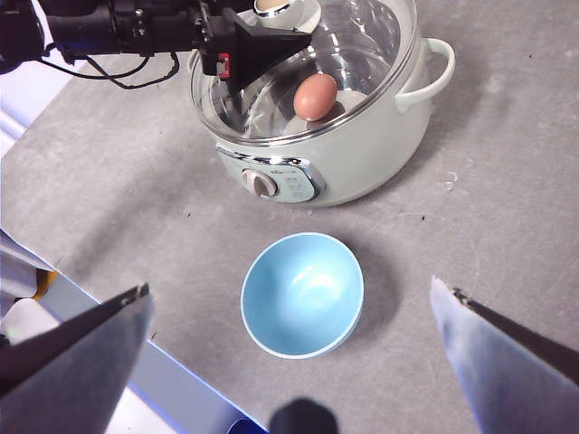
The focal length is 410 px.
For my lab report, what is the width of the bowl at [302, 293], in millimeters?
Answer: 117mm
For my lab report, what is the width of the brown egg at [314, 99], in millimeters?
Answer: 44mm
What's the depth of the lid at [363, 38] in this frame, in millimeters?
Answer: 476mm
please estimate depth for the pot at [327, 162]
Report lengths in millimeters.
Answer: 379mm
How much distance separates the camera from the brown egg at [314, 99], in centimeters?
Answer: 44.7cm
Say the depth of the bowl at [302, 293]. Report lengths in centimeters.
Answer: 42.3cm
